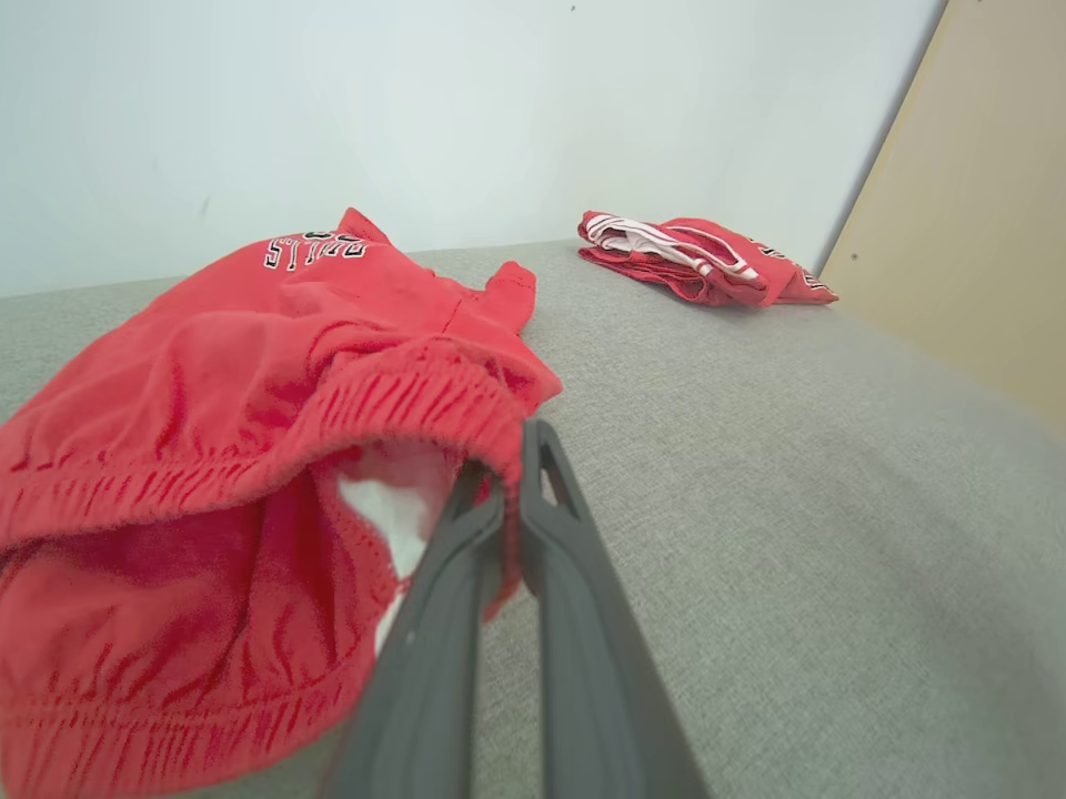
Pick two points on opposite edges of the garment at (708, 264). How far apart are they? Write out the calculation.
Physical span ≈ 21.4 cm
Edge pixels: (584, 215), (806, 304)
Span in the image = √((806 - 584)² + (304 - 215)²) = 239 px
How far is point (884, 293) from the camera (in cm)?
108.8
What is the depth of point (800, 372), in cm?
36.3
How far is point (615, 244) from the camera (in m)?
0.462
